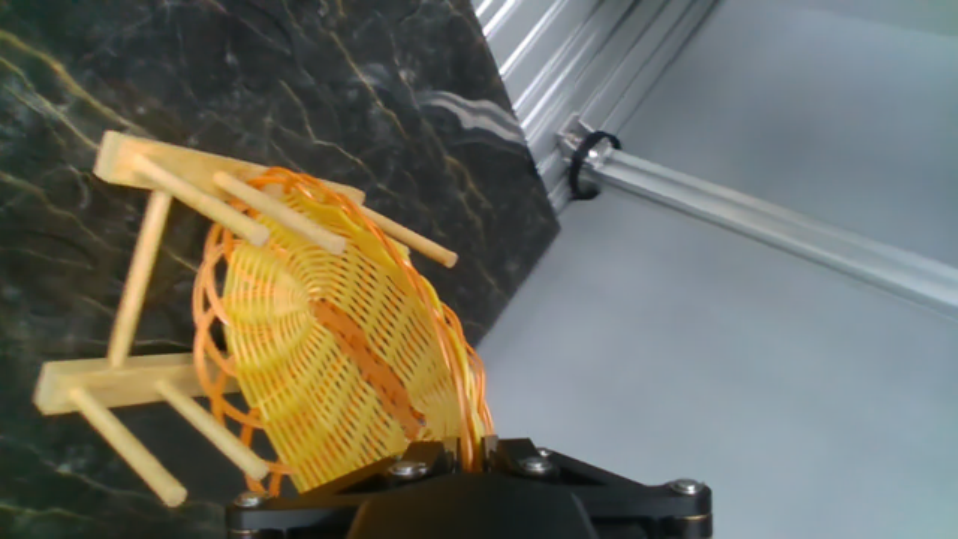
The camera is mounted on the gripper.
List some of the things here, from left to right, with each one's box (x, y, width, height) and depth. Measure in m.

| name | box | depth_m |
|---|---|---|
| wooden dish rack | [34, 132, 424, 374] | 0.317 |
| metal aluminum frame | [473, 0, 244, 210] | 0.584 |
| metal aluminum frame | [557, 117, 401, 200] | 0.486 |

